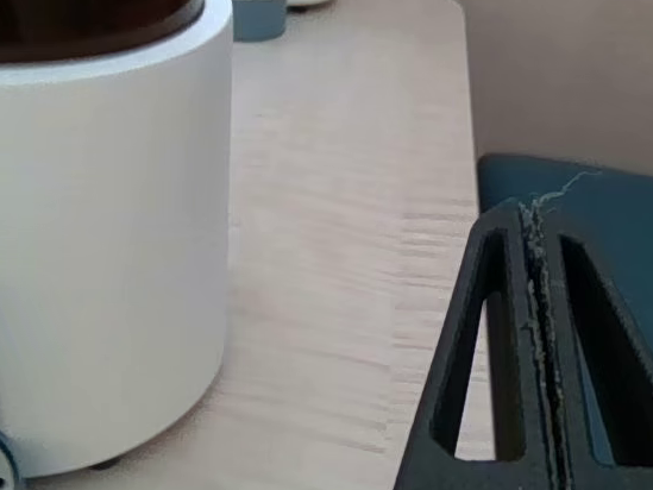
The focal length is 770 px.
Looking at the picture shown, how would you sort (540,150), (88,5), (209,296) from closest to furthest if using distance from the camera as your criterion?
1. (88,5)
2. (209,296)
3. (540,150)

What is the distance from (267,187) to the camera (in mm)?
679

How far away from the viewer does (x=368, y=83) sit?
0.876m

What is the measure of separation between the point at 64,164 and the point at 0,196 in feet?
0.086

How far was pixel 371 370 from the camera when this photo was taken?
50.3 centimetres

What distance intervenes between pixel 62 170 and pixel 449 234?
37.8 centimetres

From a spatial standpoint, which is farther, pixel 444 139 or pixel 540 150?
pixel 540 150

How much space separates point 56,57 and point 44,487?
0.229 meters

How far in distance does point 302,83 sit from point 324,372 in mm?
441

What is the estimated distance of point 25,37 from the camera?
0.304 meters

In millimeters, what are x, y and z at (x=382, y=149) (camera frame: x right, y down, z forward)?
(57, -94, 754)

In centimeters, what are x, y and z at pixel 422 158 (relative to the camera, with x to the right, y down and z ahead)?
(9.6, -8.4, 74.3)

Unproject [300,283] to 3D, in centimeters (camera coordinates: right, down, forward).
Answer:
(-1.7, 2.8, 57.3)

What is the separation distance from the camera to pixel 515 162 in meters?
1.389

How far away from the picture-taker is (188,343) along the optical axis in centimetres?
42.3

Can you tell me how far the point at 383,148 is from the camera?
75.4cm

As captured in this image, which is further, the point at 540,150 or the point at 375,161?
the point at 540,150

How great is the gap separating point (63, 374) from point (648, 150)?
1.269 metres

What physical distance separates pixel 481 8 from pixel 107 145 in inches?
42.89

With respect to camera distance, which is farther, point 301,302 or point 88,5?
point 301,302

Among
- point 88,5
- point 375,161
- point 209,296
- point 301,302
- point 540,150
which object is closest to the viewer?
point 88,5

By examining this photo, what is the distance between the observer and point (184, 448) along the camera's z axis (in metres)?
0.444

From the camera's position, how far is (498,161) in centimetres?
138.6
